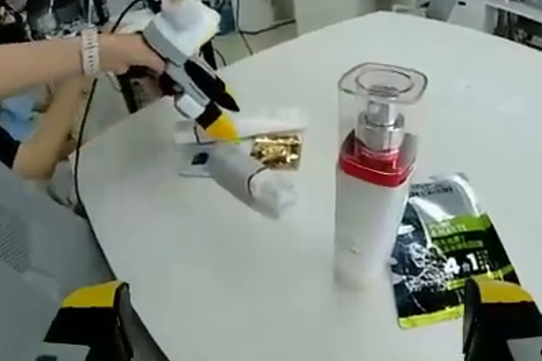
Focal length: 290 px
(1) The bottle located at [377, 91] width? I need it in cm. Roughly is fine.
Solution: 4 centimeters.
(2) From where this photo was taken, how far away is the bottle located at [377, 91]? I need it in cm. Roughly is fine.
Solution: 12 centimeters.
